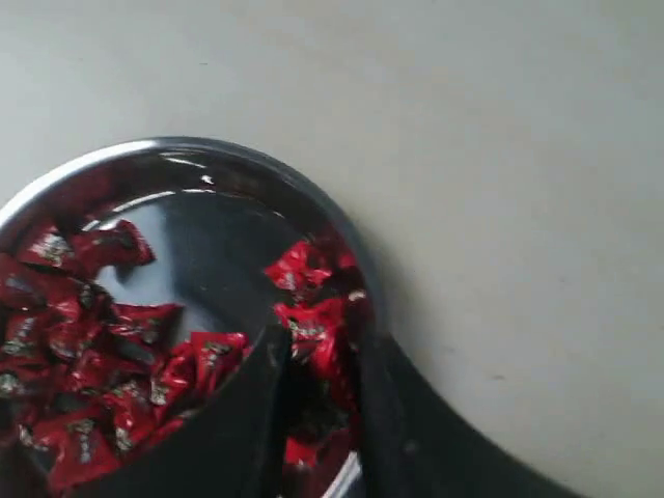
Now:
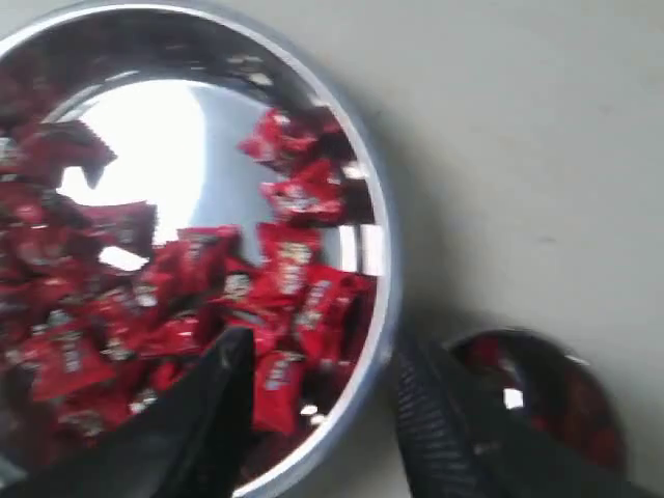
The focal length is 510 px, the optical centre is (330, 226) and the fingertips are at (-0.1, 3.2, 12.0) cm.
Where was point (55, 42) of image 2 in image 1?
[121, 163]
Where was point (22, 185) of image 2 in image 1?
[64, 279]
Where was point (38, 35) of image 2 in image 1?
[109, 159]
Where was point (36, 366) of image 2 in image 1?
[51, 453]
